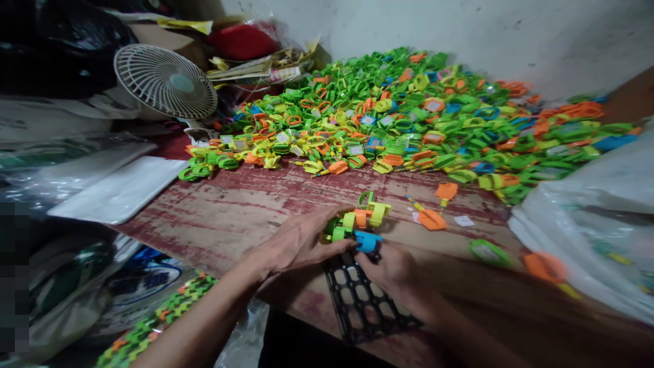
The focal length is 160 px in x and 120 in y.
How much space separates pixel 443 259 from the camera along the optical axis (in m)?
0.295

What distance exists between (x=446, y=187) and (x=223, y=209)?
1.796 ft

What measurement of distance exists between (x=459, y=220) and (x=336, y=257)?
295 mm

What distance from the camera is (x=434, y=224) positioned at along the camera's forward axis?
0.324 meters

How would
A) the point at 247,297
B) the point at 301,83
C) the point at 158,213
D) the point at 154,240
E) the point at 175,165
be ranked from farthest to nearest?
the point at 301,83
the point at 175,165
the point at 158,213
the point at 154,240
the point at 247,297

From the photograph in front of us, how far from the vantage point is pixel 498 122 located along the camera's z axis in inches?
18.32

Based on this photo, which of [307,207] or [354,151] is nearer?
[307,207]

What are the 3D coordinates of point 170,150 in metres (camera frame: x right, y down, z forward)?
(-0.553, -0.169, 0.587)

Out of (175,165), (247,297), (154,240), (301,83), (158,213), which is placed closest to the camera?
(247,297)

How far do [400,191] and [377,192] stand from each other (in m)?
0.062

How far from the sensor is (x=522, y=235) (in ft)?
1.052

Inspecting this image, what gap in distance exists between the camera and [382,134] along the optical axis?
0.530 m

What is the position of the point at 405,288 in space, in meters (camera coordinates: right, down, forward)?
(0.108, 0.176, 0.206)

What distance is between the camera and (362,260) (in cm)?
24.5

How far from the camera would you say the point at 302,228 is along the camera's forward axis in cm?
20.0

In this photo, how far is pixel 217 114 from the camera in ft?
2.453

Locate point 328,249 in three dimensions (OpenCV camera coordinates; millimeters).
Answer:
(9, 106, 197)

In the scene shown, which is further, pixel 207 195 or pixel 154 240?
pixel 207 195

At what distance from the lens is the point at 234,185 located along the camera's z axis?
1.479 feet

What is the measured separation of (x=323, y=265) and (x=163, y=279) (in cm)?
69.3

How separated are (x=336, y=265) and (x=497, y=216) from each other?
1.285 ft

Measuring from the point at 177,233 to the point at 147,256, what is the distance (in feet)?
1.383

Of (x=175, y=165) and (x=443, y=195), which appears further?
(x=175, y=165)
